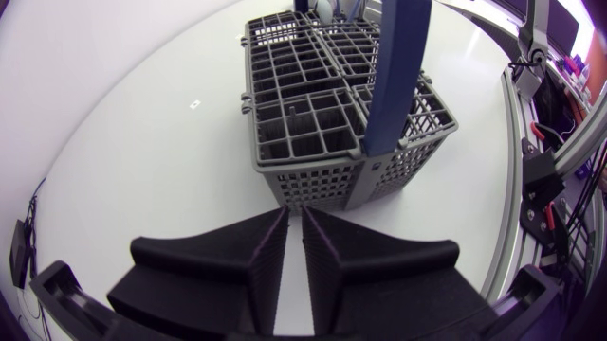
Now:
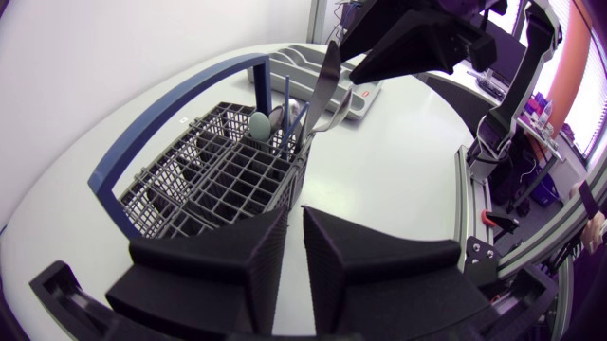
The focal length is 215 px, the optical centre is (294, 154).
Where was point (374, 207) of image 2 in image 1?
hidden
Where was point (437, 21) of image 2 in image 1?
moved
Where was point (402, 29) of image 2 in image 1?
out of view
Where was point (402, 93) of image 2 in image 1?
[446, 21]
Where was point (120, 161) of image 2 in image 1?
moved
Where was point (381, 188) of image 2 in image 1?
[438, 85]
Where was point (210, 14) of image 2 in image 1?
out of view
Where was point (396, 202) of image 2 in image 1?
[453, 99]
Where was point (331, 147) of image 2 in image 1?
hidden
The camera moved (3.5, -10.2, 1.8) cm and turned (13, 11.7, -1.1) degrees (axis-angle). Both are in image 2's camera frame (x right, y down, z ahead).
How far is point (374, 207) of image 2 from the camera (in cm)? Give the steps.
Match in image 1: hidden, so can't triangulate
Depth by eye ≈ 33.1 cm
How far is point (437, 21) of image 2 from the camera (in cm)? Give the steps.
Match in image 1: it moved, so can't triangulate
Depth by eye ≈ 10.2 cm
